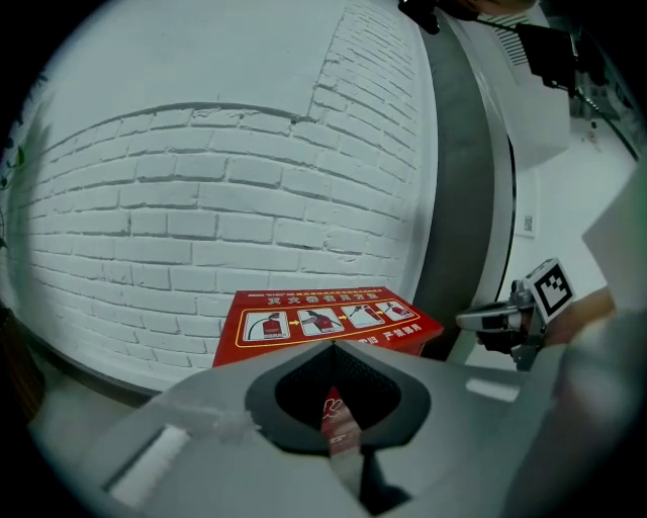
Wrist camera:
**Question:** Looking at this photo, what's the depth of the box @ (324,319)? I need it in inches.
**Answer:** roughly 9.2 inches

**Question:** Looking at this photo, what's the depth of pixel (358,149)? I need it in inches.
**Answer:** roughly 13.6 inches

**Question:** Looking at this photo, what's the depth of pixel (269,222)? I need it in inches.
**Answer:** roughly 12.5 inches

